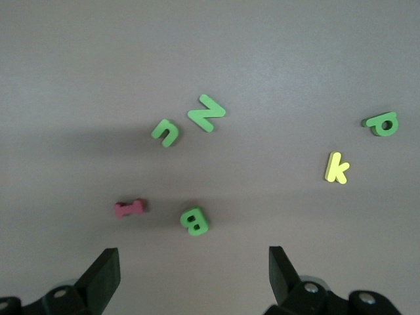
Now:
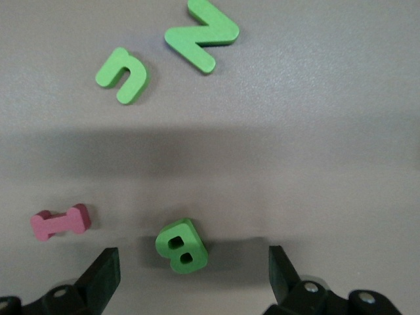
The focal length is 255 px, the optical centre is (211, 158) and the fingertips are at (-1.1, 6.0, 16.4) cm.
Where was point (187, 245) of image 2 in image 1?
[197, 220]
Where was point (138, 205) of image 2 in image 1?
[171, 198]
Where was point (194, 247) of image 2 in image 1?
[201, 221]
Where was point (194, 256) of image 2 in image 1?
[201, 226]
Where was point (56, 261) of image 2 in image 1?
[125, 229]
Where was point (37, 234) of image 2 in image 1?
[117, 214]
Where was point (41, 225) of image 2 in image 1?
[118, 209]
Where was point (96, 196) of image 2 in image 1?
[148, 194]
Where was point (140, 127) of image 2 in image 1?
[173, 158]
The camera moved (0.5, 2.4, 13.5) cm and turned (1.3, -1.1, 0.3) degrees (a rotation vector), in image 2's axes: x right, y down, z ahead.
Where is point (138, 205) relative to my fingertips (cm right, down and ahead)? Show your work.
Match in image 1: (171, 198)
Lens distortion: small
With the camera's turn undone = (171, 198) rotated by (-1.3, 1.1, -0.3) degrees = (176, 204)
Parallax in x = 176 − 138 = 38 px
Pixels from centre = 176 − 211 = -35 px
Depth = (focal length × move right − pixels from centre × move ahead) ÷ parallax = (255 × 0.5 − (-35) × 13.5) ÷ 38 = (127.5 − (-472.5)) ÷ 38 = 600 ÷ 38 = 15.8 cm
Right of the camera = (x − centre x) × depth ÷ focal length = (138 − 211) × 15.8 ÷ 255 = -4.5 cm
Down from the camera = (y − centre y) × depth ÷ focal length = (205 − 158) × 15.8 ÷ 255 = 2.9 cm
From the fingertips = (right, down, depth) − fingertips = (-4.5, 2.9, 15.8) − (-1.1, 6.0, 16.4) = (-3.4, -3.1, -0.6) cm
Would closing now pinch that exact spot? no
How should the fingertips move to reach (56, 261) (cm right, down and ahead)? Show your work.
Match in image 1: (125, 229)
Lens distortion: small
With the camera's turn undone = (125, 229) rotated by (-1.3, 1.1, -0.3) degrees = (130, 235)
Parallax in x = 130 − 56 = 74 px
Pixels from centre = 130 − 211 = -81 px
Depth = (focal length × move right − pixels from centre × move ahead) ÷ parallax = (255 × 0.5 − (-81) × 13.5) ÷ 74 = (127.5 − (-1093.5)) ÷ 74 = 1221 ÷ 74 = 16.5 cm
Right of the camera ≈ -10.1 cm
Down from the camera ≈ 6.8 cm
From the fingertips = (right, down, depth) − fingertips = (-10.1, 6.8, 16.5) − (-1.1, 6.0, 16.4) = (-9.0, 0.8, 0.1) cm
Would closing now pinch that exact spot? no
